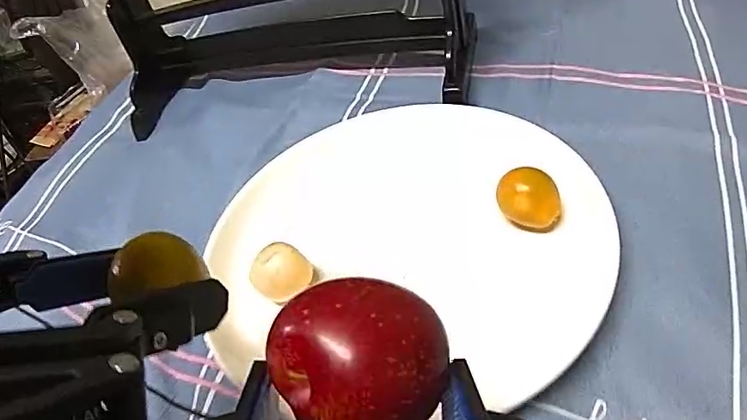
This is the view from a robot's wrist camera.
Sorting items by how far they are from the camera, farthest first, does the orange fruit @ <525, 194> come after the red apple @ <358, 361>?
no
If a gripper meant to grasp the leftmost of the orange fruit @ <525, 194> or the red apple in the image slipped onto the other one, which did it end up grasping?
the orange fruit
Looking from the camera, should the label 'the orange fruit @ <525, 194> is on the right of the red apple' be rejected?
no
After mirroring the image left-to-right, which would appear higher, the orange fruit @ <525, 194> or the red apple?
the orange fruit
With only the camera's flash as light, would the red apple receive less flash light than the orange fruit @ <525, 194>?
no
